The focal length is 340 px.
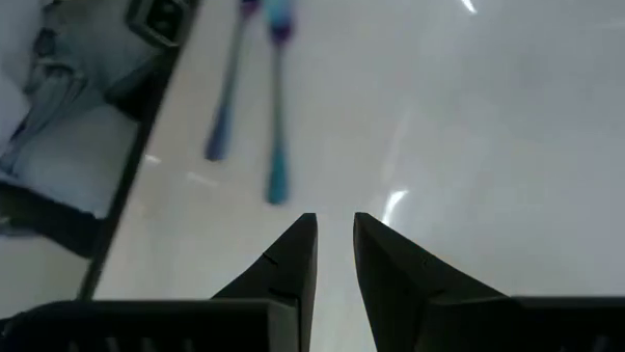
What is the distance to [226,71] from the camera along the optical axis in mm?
322

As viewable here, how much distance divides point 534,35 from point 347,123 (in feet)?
0.46

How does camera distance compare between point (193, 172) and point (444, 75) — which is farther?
point (193, 172)

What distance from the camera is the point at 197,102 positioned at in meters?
0.33

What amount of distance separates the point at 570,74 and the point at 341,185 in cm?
16.8

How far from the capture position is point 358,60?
27.5 cm

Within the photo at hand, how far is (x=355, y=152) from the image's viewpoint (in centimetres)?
26.3

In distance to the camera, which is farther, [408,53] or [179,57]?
[179,57]

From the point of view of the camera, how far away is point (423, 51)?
25.7 cm

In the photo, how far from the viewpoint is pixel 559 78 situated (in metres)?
0.22

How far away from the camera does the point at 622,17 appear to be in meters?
0.21

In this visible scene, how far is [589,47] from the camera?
8.58 inches

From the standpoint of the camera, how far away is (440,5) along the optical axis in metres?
0.26

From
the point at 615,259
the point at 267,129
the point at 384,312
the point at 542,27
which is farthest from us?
the point at 267,129

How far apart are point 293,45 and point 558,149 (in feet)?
0.71

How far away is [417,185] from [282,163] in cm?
10.9

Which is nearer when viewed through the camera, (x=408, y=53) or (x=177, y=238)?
(x=408, y=53)

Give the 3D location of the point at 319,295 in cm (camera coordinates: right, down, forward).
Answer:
(0.5, 8.9, 25.3)

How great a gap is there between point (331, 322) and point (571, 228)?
166 millimetres

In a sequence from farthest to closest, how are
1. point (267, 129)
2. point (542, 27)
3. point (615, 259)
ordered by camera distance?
point (267, 129) → point (542, 27) → point (615, 259)

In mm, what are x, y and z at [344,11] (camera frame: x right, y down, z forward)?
(27, -140, 289)

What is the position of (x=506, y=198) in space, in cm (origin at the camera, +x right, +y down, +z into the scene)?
(12.5, 1.5, 21.8)
